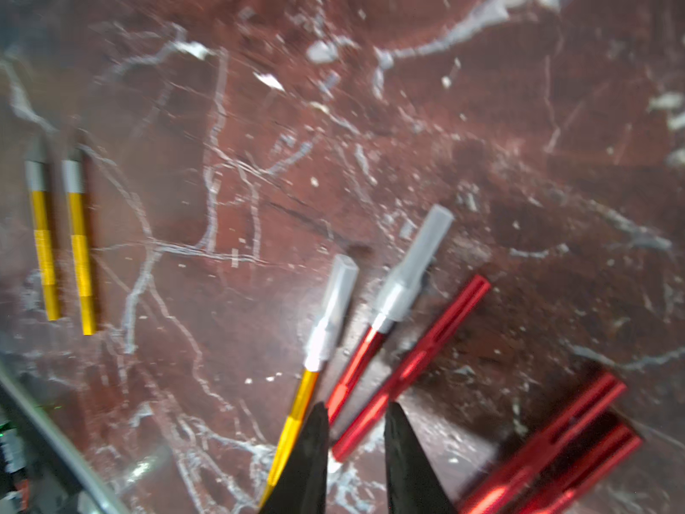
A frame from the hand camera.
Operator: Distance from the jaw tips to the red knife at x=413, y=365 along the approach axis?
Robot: 1.6 cm
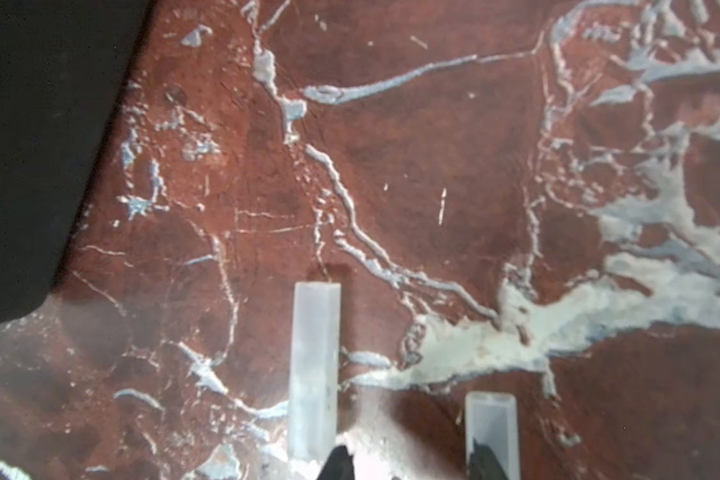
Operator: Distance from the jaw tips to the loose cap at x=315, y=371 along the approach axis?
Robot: 1.8 cm
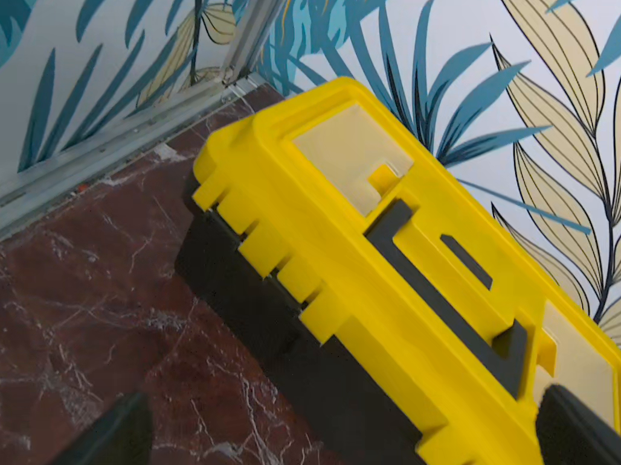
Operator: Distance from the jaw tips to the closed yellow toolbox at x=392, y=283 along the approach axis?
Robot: 12.1 cm
